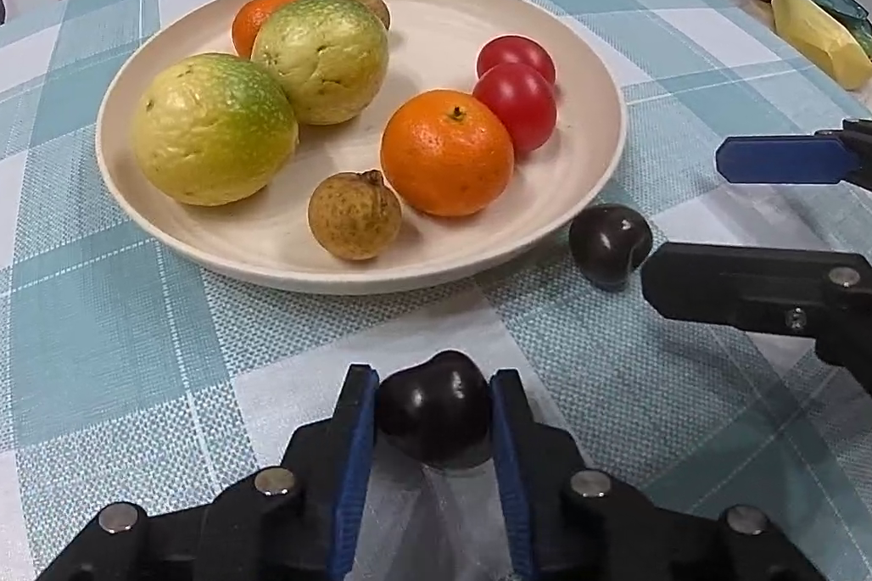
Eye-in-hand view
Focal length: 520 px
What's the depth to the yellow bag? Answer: ~460 mm
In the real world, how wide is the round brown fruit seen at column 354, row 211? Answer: ~24 mm
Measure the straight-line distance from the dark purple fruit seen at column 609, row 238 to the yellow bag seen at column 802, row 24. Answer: ~566 mm
